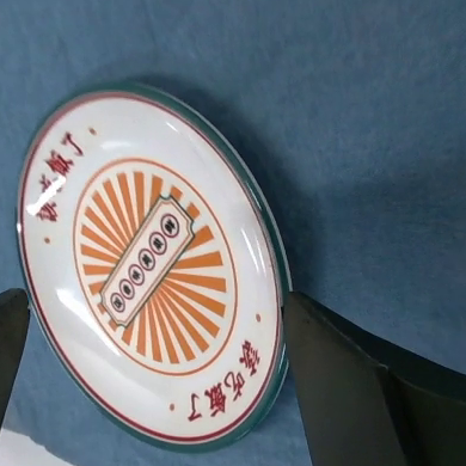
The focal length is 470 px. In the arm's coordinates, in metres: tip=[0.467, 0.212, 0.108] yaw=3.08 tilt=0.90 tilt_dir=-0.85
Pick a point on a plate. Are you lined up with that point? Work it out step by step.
Plate: at (154, 257)
Spot straight below the gripper: (266, 253)
Error right in the picture ≈ -0.073 m
Error up in the picture ≈ -0.021 m
Picture right, in the arm's axes = (cos(yaw), sin(yaw)) = (cos(3.08), sin(3.08)) = (-0.998, 0.062)
Picture up, in the arm's axes = (-sin(yaw), cos(yaw)) = (-0.062, -0.998)
Move = error right * picture right + error up * picture up = -0.073 * (-0.998, 0.062) + (-0.021) * (-0.062, -0.998) = (0.074, 0.016) m
Goal = tip + move = (0.467, 0.212) + (0.074, 0.016) = (0.541, 0.228) m
Distance to move = sqrt(0.074^2 + 0.016^2) = 0.076 m
Lined up (within 0.02 m)? 0.076 >= 0.02, so no
